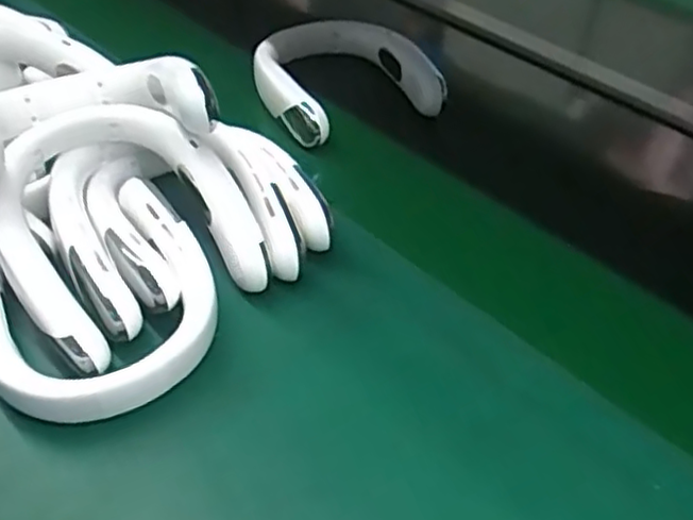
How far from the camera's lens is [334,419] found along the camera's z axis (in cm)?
52.9

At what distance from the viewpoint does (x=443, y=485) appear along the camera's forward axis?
0.497 m

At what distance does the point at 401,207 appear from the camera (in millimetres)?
745

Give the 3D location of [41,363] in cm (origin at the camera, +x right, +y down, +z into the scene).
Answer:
(-23.1, 7.8, 53.6)

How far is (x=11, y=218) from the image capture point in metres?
0.534

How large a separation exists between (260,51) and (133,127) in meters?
0.290

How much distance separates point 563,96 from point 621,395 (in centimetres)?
145.8

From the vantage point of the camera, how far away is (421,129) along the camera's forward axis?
2.864 feet

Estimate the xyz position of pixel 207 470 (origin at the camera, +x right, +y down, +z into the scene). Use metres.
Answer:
(-0.097, 0.148, 0.497)

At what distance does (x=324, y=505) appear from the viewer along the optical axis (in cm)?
48.3

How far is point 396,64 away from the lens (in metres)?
0.884

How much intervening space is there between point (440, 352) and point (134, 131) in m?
0.321

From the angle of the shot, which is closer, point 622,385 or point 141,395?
point 141,395

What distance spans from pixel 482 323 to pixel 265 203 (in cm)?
21.0

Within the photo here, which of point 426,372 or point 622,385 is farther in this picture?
point 622,385

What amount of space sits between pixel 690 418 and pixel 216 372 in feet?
1.363

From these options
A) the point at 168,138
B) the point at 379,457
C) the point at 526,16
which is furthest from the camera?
the point at 526,16

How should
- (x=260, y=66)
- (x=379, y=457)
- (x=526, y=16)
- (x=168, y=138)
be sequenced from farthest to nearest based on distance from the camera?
(x=526, y=16), (x=260, y=66), (x=168, y=138), (x=379, y=457)

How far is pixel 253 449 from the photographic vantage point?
1.672 ft

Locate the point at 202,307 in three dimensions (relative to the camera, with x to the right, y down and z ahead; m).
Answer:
(-0.112, 0.037, 0.554)

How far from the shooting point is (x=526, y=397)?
54.8 centimetres

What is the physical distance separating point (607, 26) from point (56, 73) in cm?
147.4

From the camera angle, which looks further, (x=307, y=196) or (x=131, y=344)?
(x=307, y=196)
